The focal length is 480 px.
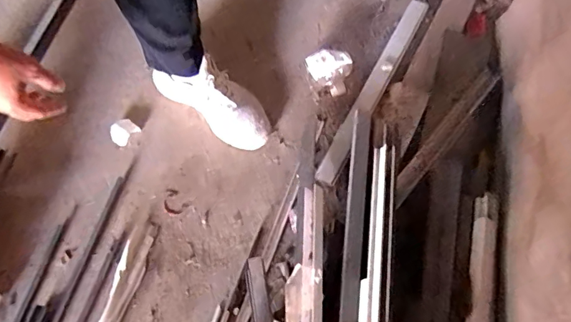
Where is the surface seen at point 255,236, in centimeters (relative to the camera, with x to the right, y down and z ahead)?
(-5.8, 14.6, 91.9)

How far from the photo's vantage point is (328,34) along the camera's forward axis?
1101 mm

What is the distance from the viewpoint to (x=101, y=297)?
87.8 cm

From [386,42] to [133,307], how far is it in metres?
0.781

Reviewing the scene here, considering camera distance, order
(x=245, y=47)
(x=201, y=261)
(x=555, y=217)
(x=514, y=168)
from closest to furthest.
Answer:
(x=555, y=217) < (x=514, y=168) < (x=201, y=261) < (x=245, y=47)

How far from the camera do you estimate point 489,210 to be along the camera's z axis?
828 millimetres

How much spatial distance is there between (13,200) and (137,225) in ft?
0.845

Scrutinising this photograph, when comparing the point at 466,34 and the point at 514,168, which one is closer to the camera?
the point at 514,168

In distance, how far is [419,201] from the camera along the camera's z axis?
2.879 feet

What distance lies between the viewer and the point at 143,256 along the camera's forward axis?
0.906 meters

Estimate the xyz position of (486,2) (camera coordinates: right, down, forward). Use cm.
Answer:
(47.7, -37.6, 113.3)

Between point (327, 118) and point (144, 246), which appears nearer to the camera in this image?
point (144, 246)

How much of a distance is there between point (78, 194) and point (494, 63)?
0.916m

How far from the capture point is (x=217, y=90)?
3.098ft

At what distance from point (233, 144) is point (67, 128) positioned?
0.363 metres

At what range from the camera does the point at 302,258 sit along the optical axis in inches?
30.58

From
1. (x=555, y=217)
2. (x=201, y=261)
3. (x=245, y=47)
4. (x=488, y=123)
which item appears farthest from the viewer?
(x=245, y=47)

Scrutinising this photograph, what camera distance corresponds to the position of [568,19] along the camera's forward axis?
762 mm

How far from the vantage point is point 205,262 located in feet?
2.966

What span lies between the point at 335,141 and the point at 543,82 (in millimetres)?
389

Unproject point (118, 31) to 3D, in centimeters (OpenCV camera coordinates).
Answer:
(-37.9, -29.4, 108.4)

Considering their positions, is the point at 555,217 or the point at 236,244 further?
the point at 236,244

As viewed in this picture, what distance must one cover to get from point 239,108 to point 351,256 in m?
0.384
